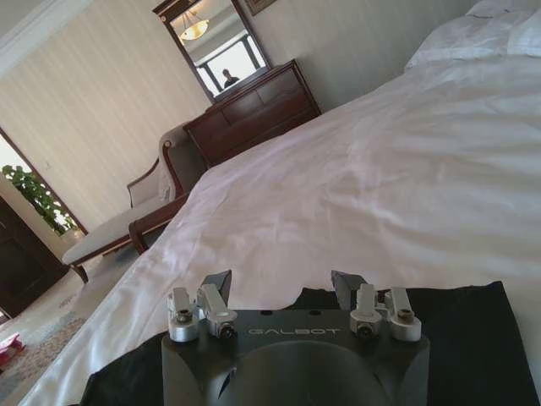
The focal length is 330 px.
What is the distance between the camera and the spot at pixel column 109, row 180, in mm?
3907

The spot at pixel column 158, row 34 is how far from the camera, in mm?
3183

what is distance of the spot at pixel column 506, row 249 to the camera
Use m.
0.330

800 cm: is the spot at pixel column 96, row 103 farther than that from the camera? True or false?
false

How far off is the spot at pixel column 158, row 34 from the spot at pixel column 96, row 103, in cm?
102.6

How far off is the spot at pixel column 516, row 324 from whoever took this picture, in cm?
25.4

